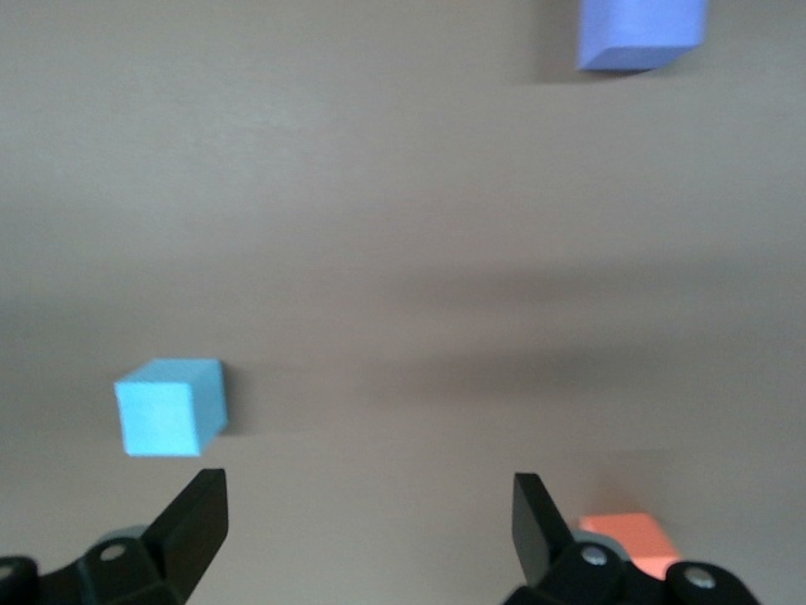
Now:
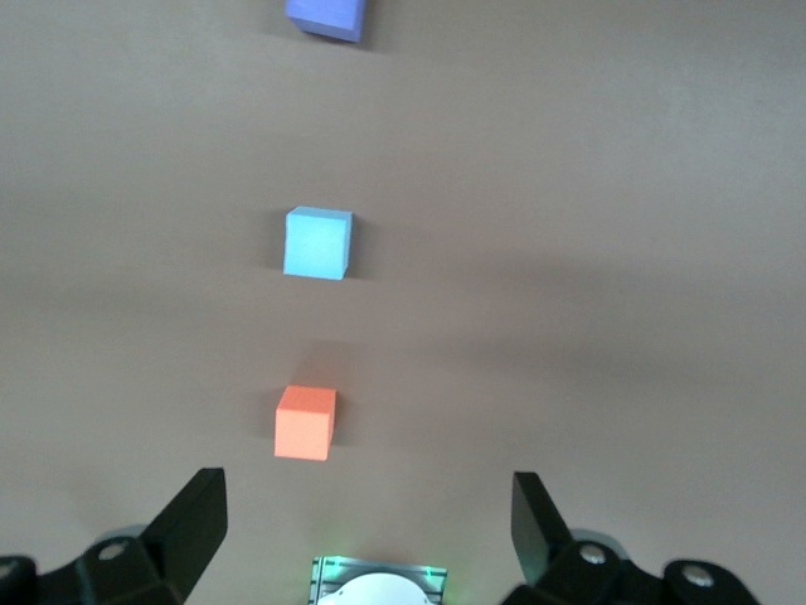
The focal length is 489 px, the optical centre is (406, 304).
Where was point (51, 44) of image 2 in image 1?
[274, 151]
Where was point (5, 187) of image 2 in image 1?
[224, 330]
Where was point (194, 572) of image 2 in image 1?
on the gripper
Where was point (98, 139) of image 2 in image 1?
[333, 251]
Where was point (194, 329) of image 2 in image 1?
[460, 465]
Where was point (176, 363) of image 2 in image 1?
[439, 511]
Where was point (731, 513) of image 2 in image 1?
out of view
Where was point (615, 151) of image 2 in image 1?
out of view
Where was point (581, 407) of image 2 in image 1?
out of view
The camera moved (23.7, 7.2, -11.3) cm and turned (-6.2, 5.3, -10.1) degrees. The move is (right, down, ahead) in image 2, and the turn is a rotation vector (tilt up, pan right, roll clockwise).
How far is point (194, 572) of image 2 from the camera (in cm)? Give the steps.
Same point in image 1: it moves with the camera, so can't triangulate
Estimated depth ≈ 12.7 cm
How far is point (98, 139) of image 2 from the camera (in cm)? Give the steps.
Same point in image 1: (333, 251)
Lens distortion: small
Without the rotation = (333, 251) rotated by (6.2, -5.3, 10.1) degrees = (300, 179)
Disparity in x = 300 − 98 = 202 px
Pixels from centre = 300 − 406 = -106 px
Depth = (focal length × move right − pixels from centre × move ahead) ÷ disparity = (489 × 23.7 − (-106) × (-11.3)) ÷ 202 = (11589.3 − 1197.8) ÷ 202 = 10391.5 ÷ 202 = 51.4 cm
